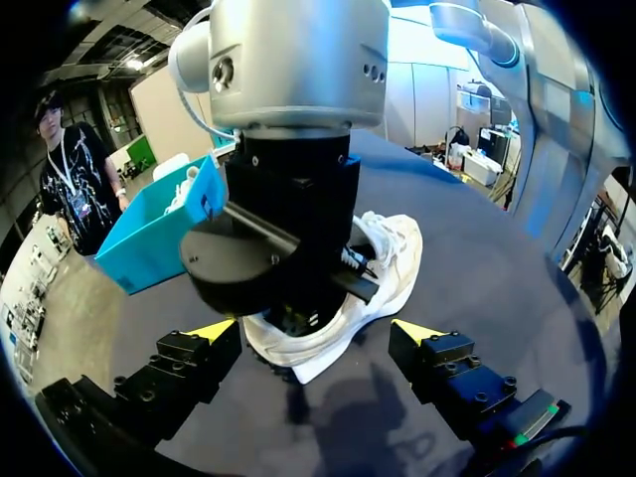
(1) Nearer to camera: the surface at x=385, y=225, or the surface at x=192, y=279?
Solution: The surface at x=192, y=279.
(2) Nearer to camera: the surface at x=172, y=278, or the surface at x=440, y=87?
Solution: The surface at x=172, y=278.
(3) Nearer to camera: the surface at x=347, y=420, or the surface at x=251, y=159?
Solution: The surface at x=251, y=159.
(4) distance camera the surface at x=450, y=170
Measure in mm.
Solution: 1985 mm.
